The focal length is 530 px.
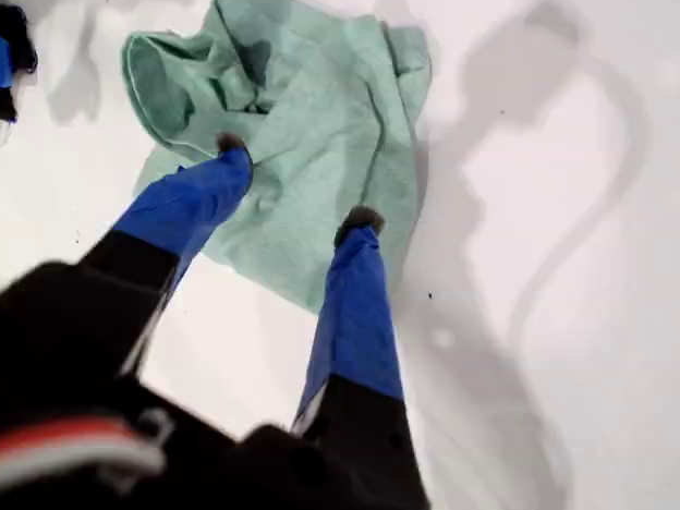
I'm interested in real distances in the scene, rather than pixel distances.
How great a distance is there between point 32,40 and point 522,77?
0.394m

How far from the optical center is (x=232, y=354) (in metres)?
0.380

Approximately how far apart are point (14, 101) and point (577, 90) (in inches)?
17.49

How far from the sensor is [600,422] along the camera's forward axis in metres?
0.282

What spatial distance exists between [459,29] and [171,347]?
0.294 m

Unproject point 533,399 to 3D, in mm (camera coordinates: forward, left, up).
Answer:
(295, -106, -79)

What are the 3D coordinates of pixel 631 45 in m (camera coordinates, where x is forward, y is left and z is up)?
(0.266, -0.143, 0.103)

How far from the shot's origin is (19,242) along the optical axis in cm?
47.8

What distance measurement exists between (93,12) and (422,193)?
11.82 inches

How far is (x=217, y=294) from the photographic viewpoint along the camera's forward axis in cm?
38.3

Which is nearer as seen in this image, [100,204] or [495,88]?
[495,88]

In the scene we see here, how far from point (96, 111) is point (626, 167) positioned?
1.220 ft

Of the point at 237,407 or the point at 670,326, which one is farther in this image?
the point at 237,407

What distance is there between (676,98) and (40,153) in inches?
18.03

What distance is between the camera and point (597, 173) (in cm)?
27.4

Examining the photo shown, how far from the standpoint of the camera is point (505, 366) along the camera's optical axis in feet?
0.985

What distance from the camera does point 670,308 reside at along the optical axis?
10.42 inches

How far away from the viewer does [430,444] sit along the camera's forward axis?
12.68 inches

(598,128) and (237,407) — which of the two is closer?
(598,128)

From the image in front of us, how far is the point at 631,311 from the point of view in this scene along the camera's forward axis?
0.892 ft

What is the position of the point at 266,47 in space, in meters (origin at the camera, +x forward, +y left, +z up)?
(0.320, 0.044, 0.124)
